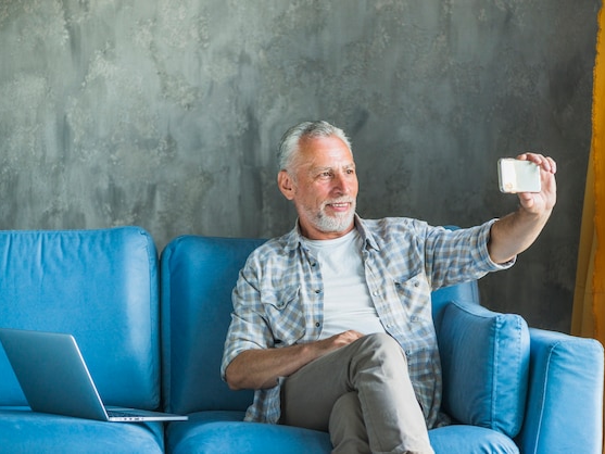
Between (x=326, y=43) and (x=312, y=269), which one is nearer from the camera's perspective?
(x=312, y=269)

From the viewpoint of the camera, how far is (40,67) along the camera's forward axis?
3.16 m

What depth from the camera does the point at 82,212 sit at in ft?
10.5

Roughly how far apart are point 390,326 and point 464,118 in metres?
1.04

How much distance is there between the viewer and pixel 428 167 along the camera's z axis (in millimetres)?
3215

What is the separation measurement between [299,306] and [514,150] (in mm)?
1125

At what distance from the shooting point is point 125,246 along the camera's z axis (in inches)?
109

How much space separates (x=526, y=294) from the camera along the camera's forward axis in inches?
127

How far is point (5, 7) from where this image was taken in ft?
10.4

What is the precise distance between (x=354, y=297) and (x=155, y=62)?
1184 mm

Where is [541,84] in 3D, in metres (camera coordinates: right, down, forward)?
(0.82, -0.49, 3.20)

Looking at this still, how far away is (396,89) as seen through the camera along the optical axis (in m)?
3.21

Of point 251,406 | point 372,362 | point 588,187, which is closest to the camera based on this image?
point 372,362

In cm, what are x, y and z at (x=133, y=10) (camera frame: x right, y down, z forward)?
(-57, -73, 316)

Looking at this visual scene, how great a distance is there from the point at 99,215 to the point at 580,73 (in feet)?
5.64

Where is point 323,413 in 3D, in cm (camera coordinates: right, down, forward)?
(5, 44, 218)

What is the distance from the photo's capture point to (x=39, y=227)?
3191 millimetres

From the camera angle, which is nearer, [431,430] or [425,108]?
[431,430]

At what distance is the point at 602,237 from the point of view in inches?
111

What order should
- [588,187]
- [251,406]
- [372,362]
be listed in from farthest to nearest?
[588,187], [251,406], [372,362]

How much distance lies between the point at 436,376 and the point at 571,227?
1.06 metres

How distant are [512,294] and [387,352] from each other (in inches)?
50.8

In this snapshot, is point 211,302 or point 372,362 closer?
point 372,362
